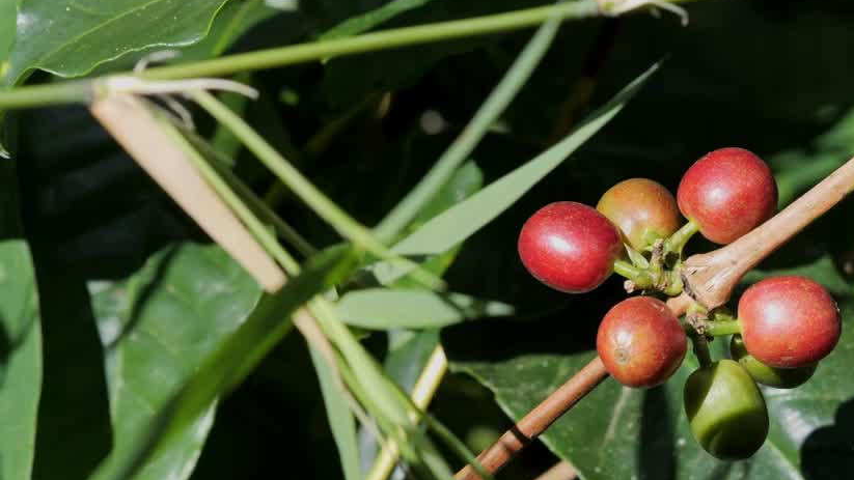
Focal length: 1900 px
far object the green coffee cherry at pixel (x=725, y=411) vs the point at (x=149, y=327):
the point at (x=149, y=327)
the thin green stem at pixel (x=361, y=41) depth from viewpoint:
24.4 cm
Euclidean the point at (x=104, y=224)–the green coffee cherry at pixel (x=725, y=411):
14.9 cm
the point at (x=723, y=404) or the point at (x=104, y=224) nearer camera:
the point at (x=723, y=404)
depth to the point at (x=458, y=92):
39.7 cm
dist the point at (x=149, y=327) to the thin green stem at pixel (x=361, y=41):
11.9 cm
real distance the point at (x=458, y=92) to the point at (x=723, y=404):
15.7 cm
